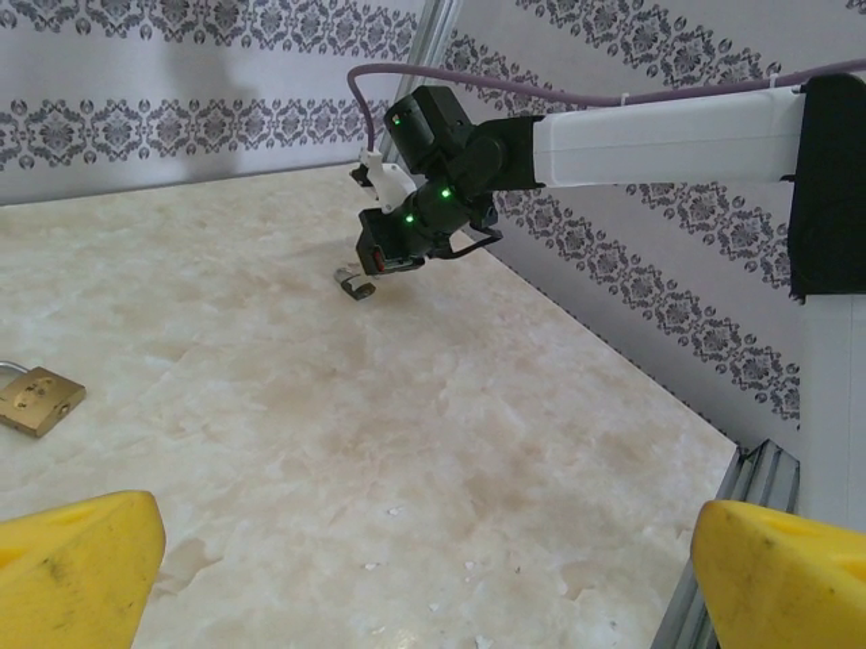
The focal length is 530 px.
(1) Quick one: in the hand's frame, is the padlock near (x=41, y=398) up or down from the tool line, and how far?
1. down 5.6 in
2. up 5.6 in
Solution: 1
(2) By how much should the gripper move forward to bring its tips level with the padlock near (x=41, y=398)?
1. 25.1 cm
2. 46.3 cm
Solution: 1
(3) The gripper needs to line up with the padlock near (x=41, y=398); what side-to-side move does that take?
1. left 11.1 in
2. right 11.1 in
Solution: 1
